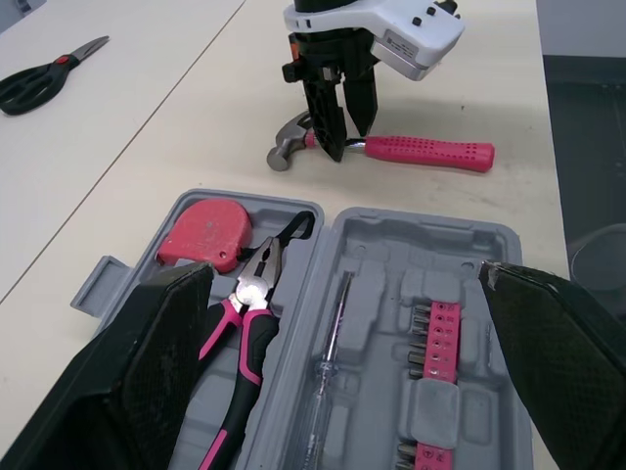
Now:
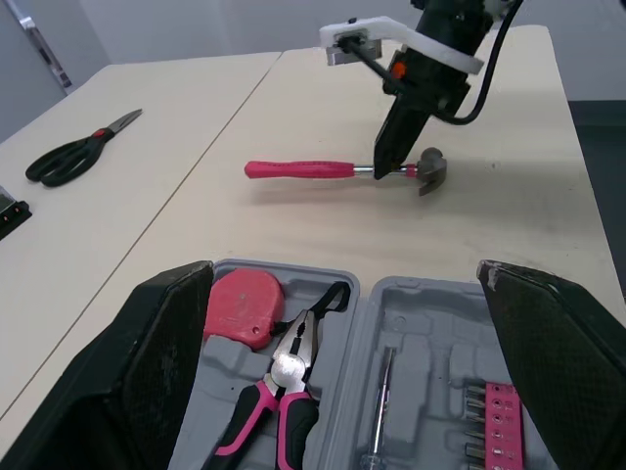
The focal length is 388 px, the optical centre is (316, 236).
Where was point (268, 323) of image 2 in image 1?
[235, 248]
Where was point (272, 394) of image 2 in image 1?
[236, 310]
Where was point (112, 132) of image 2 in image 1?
[77, 60]
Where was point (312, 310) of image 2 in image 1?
[277, 238]
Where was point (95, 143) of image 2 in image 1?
[58, 70]
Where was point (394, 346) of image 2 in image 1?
[353, 270]
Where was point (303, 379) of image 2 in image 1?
[266, 298]
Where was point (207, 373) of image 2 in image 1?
hidden
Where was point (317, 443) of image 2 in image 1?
[276, 352]
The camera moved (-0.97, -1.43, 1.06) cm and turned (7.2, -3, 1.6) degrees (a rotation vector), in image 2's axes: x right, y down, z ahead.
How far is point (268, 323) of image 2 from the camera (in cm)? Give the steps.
Same point in image 1: (235, 248)
Lens distortion: small
With the camera's turn undone = (235, 248) rotated by (-7.2, 3, -1.6) degrees = (256, 299)
Disparity in y = 299 - 323 = -24 px
Pixels from centre = 299 - 236 = 63 px
Depth = (focal length × move down - pixels from centre × move ahead) / disparity = (388 × (-1.43) - 63 × 1.06) / (-24) = (-554.84 - 66.78) / (-24) = -621.62 / (-24) = 25.9 cm
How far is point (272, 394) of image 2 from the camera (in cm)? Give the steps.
Same point in image 1: (236, 310)
Lens distortion: small
With the camera's turn undone = (236, 310) rotated by (-7.2, 3, -1.6) degrees = (258, 363)
Disparity in y = 363 - 394 = -31 px
Pixels from centre = 363 - 236 = 127 px
Depth = (focal length × move down - pixels from centre × move ahead) / disparity = (388 × (-1.43) - 127 × 1.06) / (-31) = (-554.84 - 134.62) / (-31) = -689.46 / (-31) = 22.2 cm
